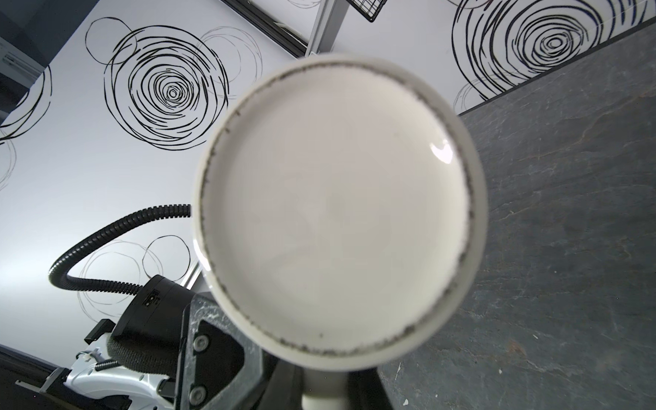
- Tell which is farther away: the spot at (251, 8) or the spot at (541, 307).
= spot at (251, 8)
- Give me the range from the camera to the spot at (608, 405). (in centimeters)
= 20.5
- What is the depth value of the spot at (170, 153) (centimeters)?
= 68.0
- In the actual world, the spot at (58, 111) is how far from the spot at (170, 153) (centimeters)?
= 26.5
- How far is the spot at (374, 48) from the spot at (608, 405) (centimeters)?
= 72.9
- How far is the spot at (541, 307) from the spot at (149, 283) (centimeters)?
= 39.5
- distance camera the spot at (149, 283)
(in centimeters)
= 20.1
